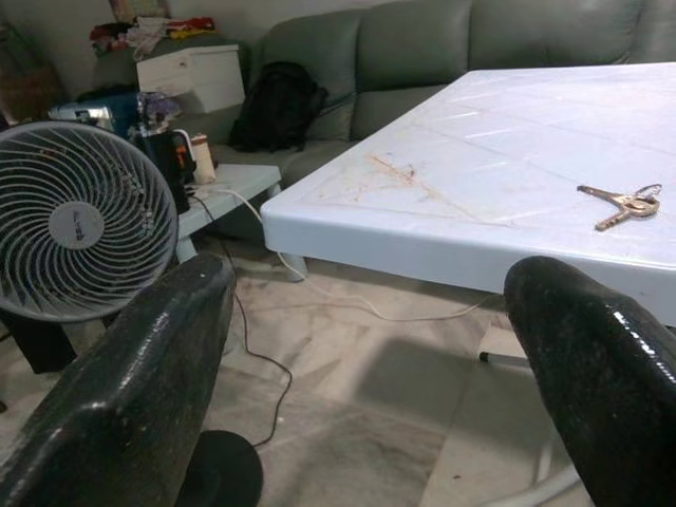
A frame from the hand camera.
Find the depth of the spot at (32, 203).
21.0 inches
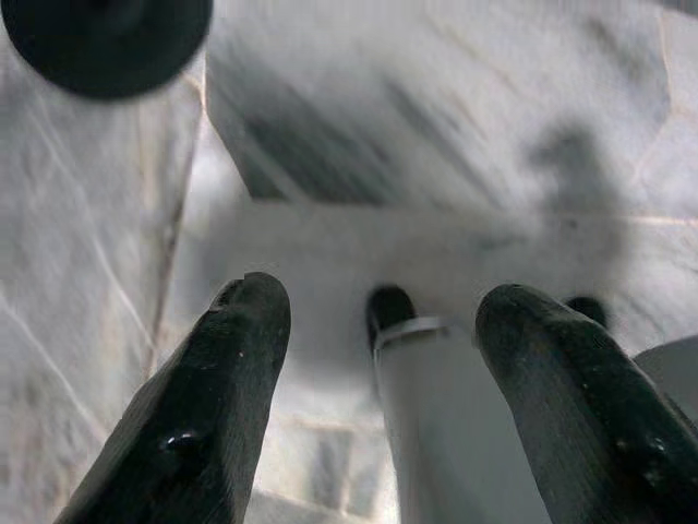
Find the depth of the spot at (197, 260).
25.2 inches
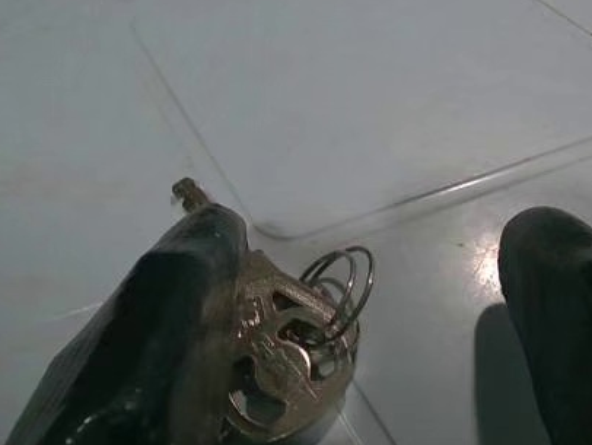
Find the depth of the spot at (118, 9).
7.7 inches
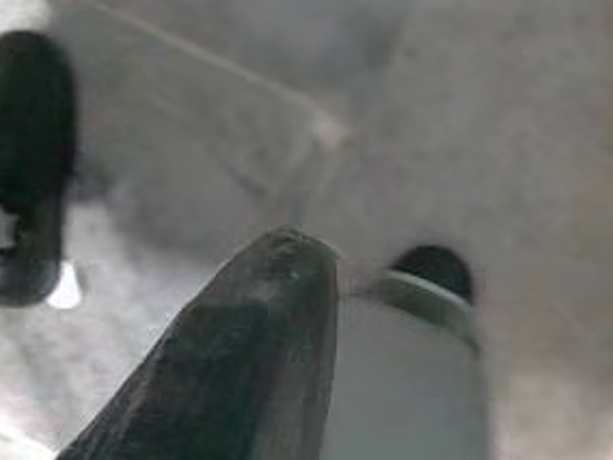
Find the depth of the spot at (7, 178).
25.0 inches
